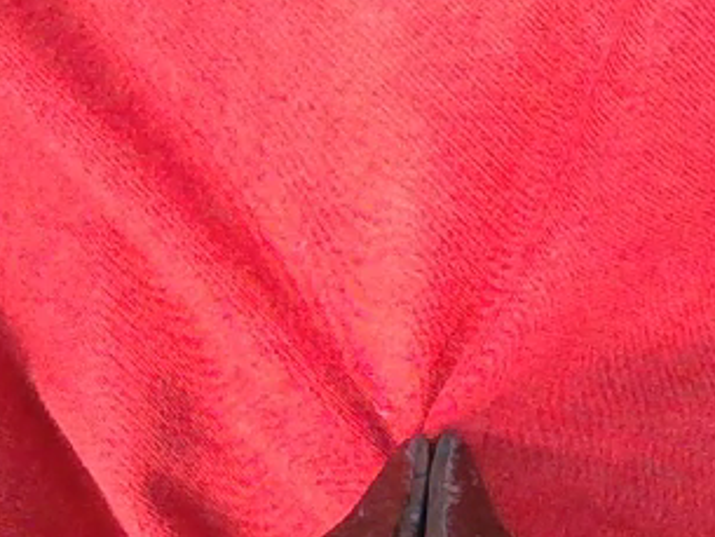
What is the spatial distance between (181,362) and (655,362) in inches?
2.78

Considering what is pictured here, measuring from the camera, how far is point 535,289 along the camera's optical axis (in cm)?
13.1

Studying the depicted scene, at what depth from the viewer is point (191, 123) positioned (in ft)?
0.452

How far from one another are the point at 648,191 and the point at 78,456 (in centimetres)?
9.9

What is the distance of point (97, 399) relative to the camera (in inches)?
5.81

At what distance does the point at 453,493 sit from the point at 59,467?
73 mm

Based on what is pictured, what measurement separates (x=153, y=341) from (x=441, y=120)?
5.5cm

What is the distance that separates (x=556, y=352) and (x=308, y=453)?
0.041 meters

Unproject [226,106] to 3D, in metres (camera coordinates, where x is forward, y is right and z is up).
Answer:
(0.136, -0.018, 0.023)

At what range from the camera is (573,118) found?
12.6 cm

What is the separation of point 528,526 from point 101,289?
74 millimetres

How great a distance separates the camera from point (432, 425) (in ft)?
0.452

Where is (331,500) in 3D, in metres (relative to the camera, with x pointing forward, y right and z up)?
(0.143, -0.004, -0.036)

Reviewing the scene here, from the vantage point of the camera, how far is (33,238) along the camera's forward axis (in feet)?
0.480

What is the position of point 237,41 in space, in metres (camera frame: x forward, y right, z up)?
(0.135, -0.016, 0.032)

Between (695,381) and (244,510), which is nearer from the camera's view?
(695,381)

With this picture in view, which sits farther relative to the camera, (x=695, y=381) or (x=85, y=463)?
(x=85, y=463)

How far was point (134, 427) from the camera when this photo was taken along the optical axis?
146 millimetres

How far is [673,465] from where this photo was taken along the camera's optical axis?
129mm

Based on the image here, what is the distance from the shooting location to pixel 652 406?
12.8cm

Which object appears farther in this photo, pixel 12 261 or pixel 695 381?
pixel 12 261
